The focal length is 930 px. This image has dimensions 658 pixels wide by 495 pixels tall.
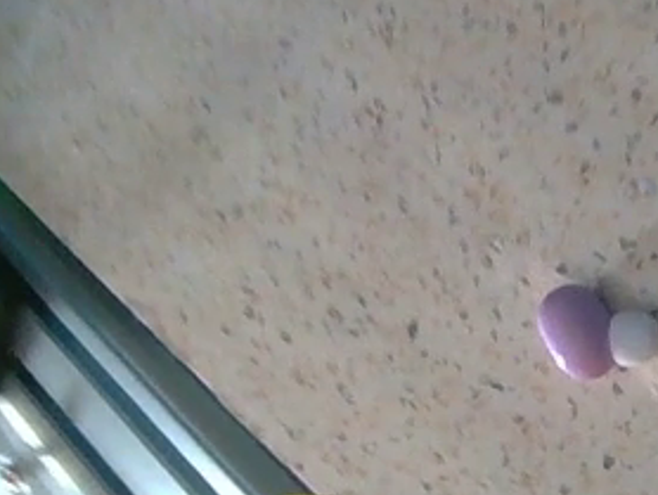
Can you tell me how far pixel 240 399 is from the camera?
0.294 m

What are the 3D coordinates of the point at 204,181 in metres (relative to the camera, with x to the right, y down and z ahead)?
(-0.037, -0.021, 0.297)

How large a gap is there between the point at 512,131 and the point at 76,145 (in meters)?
0.183

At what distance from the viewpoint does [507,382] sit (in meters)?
0.224

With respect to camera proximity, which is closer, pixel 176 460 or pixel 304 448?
pixel 304 448

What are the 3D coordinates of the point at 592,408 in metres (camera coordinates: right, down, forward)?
(0.060, 0.037, 0.208)

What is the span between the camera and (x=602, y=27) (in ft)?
0.646

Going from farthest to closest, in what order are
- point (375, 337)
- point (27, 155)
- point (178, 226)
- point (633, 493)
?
point (27, 155)
point (178, 226)
point (375, 337)
point (633, 493)

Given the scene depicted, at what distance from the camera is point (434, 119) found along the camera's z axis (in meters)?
0.232

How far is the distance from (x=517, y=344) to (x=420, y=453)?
45 millimetres

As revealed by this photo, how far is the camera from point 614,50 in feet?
0.642

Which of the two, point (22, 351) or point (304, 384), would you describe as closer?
point (304, 384)

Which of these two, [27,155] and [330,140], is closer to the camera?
[330,140]

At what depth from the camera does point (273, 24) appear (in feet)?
0.887

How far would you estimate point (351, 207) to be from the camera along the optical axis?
0.255 m

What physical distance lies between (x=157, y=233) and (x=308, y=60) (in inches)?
3.45

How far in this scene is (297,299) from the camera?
273mm

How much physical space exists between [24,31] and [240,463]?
0.593 ft

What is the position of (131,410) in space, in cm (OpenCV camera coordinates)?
(-6.6, 5.5, 33.8)

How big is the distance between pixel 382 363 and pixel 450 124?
0.068 meters

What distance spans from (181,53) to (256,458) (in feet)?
0.417

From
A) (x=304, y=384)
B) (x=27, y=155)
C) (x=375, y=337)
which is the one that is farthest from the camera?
(x=27, y=155)

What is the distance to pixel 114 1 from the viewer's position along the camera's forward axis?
1.060 ft
